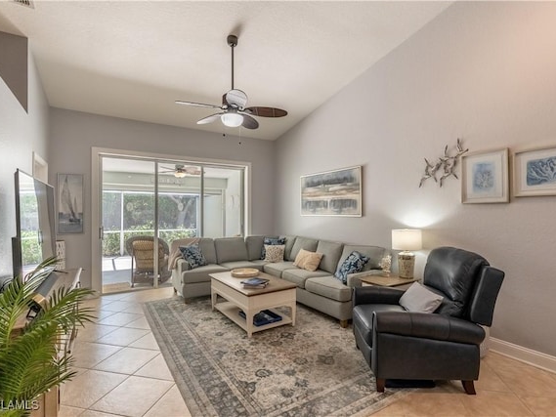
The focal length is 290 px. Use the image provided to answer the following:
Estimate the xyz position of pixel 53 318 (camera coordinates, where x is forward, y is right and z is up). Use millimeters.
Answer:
(1231, -943, -464)

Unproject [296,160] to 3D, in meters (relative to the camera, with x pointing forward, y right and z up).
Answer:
(5.67, 0.37, 0.95)

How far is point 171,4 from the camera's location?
2731 millimetres

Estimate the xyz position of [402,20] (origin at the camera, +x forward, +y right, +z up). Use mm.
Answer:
(3243, 1416, 2136)

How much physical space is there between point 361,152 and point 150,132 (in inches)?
140

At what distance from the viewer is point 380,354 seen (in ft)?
6.81

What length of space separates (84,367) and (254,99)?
3957 mm

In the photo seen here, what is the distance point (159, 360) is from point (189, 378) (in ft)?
1.51

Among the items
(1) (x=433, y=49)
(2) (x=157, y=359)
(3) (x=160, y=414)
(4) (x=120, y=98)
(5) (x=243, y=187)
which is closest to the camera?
(3) (x=160, y=414)

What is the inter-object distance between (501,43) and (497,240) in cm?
191

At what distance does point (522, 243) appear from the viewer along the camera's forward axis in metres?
2.60

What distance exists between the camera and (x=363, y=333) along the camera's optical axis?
2.32 metres

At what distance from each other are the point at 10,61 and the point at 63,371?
3.08 m

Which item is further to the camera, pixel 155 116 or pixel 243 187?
pixel 243 187

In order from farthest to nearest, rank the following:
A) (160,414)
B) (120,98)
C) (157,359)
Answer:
(120,98) > (157,359) > (160,414)

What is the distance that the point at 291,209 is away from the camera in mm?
5804

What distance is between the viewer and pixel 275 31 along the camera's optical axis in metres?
3.21

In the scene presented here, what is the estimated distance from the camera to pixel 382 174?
3.99 meters

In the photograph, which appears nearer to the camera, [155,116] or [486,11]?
[486,11]

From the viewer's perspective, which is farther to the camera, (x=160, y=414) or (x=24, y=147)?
(x=24, y=147)

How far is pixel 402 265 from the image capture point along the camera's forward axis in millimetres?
3342

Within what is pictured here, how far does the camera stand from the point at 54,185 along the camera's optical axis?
14.2ft

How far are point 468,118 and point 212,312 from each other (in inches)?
149
